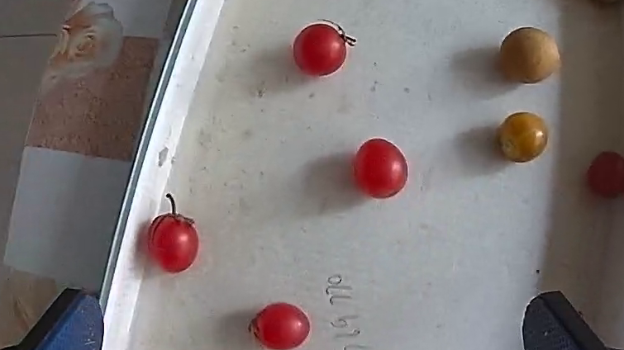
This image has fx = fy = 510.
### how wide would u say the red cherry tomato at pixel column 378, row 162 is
2.1 centimetres

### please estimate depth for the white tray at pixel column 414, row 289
20.2 centimetres

